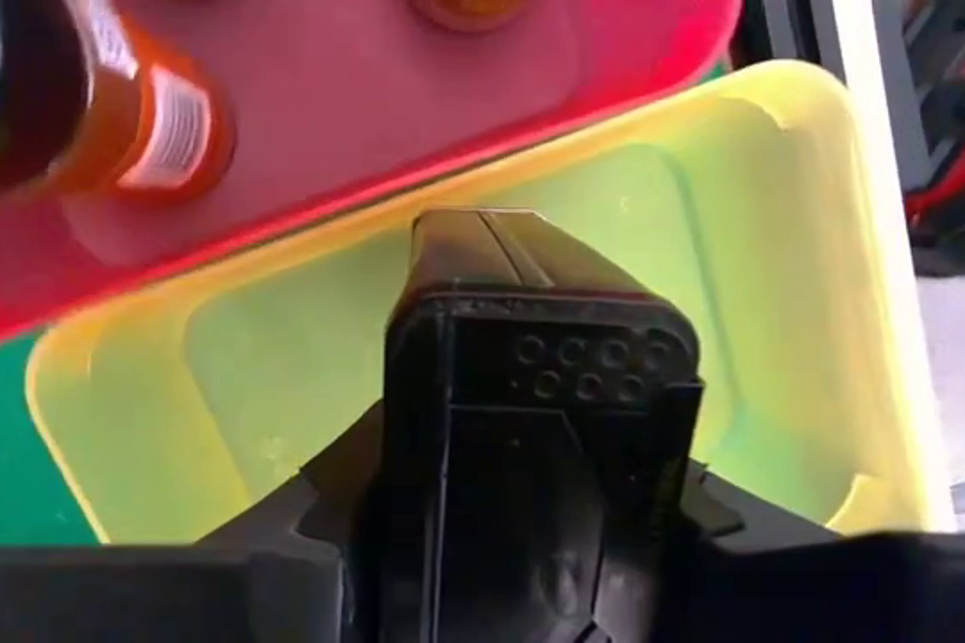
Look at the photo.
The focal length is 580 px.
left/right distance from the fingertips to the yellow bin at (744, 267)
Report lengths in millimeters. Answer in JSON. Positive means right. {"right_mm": 84}
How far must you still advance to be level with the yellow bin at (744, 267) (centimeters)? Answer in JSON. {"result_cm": 7.2}
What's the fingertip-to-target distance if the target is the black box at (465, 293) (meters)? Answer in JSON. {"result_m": 0.051}
